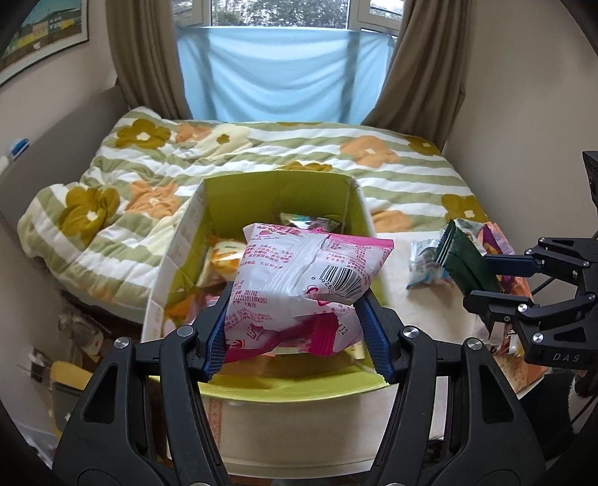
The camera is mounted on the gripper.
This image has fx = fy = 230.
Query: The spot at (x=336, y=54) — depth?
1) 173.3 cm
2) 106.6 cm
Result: 2) 106.6 cm
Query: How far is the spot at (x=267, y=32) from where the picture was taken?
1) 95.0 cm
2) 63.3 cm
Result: 1) 95.0 cm
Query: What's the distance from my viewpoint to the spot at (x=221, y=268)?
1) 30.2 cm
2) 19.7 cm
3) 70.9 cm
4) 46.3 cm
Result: 1) 30.2 cm
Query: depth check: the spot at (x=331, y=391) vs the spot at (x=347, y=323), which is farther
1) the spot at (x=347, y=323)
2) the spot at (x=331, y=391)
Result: 2) the spot at (x=331, y=391)
